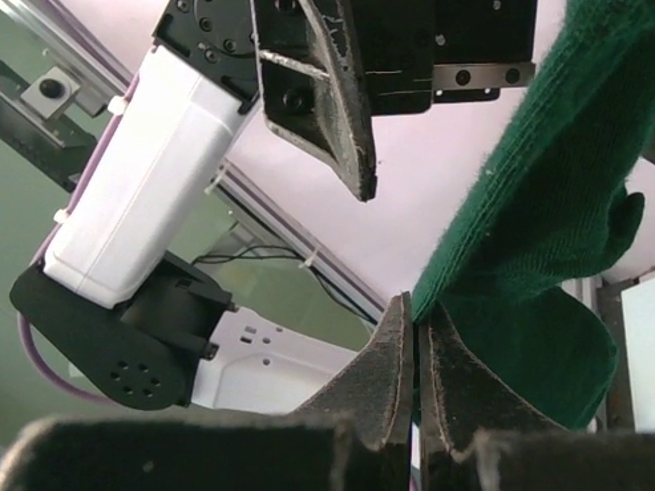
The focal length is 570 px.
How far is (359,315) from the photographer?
0.822 metres

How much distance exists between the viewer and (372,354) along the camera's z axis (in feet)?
0.330

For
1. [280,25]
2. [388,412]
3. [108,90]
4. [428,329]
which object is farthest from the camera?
[108,90]

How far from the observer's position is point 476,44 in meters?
0.210

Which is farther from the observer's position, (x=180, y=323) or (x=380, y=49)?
(x=180, y=323)

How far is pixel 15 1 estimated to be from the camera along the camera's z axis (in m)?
0.673

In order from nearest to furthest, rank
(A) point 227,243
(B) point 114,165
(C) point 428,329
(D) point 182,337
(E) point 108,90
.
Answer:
1. (C) point 428,329
2. (B) point 114,165
3. (D) point 182,337
4. (E) point 108,90
5. (A) point 227,243

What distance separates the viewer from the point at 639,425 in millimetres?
468

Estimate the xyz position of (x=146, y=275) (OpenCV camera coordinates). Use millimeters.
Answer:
(-116, 20, 400)

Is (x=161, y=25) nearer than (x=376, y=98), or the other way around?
(x=376, y=98)

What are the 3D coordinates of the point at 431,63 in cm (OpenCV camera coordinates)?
(3.6, -6.4, 19.7)

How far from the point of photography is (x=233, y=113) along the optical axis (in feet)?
1.059

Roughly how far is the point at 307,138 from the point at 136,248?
224mm

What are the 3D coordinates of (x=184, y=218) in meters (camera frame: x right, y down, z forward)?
(-0.087, -0.017, 0.375)

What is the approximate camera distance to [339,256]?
797 millimetres

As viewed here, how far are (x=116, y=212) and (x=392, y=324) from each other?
0.290 metres

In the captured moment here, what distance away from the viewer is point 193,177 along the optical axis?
35.0 cm

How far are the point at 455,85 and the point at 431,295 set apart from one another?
118mm

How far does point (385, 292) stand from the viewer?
816mm

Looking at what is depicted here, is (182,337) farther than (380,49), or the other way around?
(182,337)

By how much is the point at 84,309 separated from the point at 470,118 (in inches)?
16.44

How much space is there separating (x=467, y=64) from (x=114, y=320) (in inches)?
11.25

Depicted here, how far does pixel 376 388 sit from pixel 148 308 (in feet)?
1.125
